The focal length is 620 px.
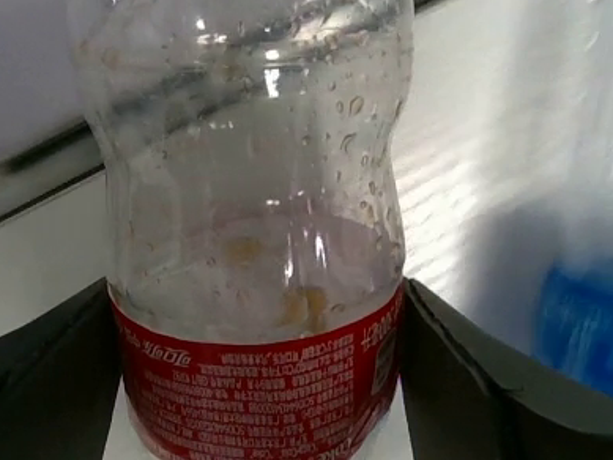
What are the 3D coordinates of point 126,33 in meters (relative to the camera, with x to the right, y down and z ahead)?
(-0.034, -0.038, 0.117)

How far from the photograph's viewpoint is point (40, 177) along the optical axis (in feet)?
0.506

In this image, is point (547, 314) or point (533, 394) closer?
point (533, 394)

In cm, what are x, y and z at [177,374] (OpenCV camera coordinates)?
(-2.3, 2.6, 11.1)

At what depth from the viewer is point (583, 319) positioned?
0.166m

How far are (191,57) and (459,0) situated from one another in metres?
0.080

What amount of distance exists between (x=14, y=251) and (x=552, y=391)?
5.19 inches

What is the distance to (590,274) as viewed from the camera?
0.173 meters

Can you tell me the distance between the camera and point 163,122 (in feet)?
0.379

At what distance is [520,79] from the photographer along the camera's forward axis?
0.537 feet

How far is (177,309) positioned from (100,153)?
6.3 cm

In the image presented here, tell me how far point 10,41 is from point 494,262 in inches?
5.40

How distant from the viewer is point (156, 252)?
0.114 m

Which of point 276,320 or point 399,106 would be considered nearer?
point 276,320

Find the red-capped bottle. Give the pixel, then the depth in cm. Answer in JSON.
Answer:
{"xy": [248, 229], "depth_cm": 11.3}

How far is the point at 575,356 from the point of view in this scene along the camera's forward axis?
16.5 centimetres

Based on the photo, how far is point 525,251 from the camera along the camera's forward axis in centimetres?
17.3

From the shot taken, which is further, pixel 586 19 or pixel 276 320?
pixel 586 19
